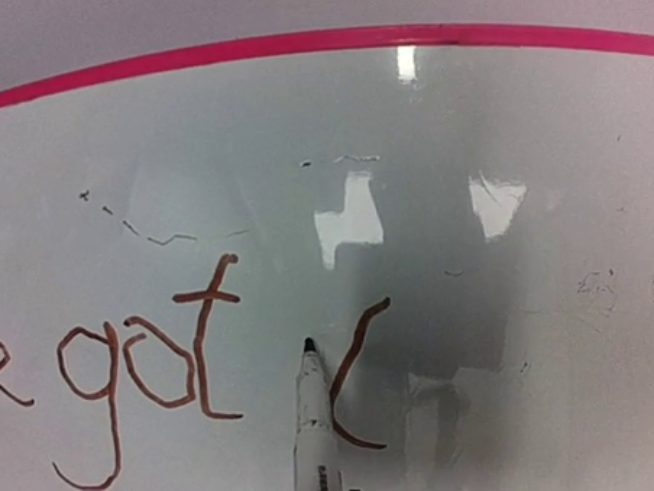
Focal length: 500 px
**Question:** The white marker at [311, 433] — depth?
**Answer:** About 4 inches.

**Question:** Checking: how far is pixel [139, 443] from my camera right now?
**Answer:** About 6 inches.

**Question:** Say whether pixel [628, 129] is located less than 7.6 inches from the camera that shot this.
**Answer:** Yes.

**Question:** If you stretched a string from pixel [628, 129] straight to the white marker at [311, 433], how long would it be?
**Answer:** About 4 inches.

